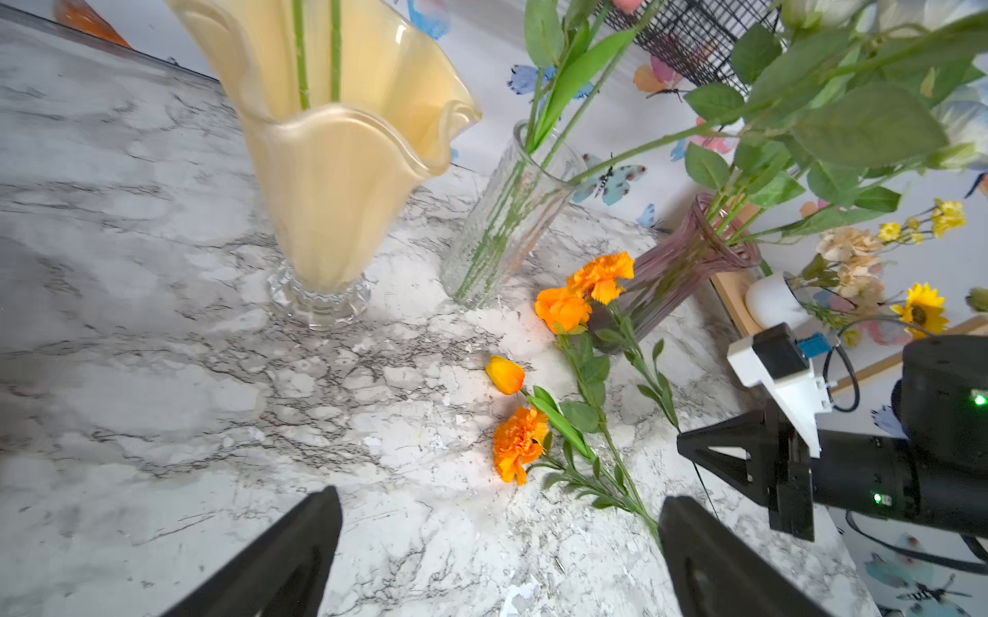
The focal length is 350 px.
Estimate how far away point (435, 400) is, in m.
0.352
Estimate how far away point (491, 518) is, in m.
0.325
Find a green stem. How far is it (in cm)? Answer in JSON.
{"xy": [300, 39], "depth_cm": 20.1}
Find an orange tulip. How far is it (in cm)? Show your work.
Position in the image: (506, 374)
Opposite edges: (486, 367), (522, 385)
Size in the image = sqrt((522 - 486)^2 + (385 - 367)^2) = 40 px
True size ≈ 4.3 cm
Distance from the camera = focal length * true size / size in the image = 350 * 4.3 / 40 = 37.6 cm
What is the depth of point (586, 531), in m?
0.364
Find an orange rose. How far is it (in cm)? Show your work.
Position in the image: (561, 305)
Opposite edges: (549, 289), (575, 328)
Size in the image = sqrt((575 - 549)^2 + (328 - 289)^2) = 47 px
True size ≈ 6.0 cm
Distance from the camera = focal length * true size / size in the image = 350 * 6.0 / 47 = 44.7 cm
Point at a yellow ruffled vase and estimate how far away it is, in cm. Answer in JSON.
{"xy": [341, 157], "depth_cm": 16.9}
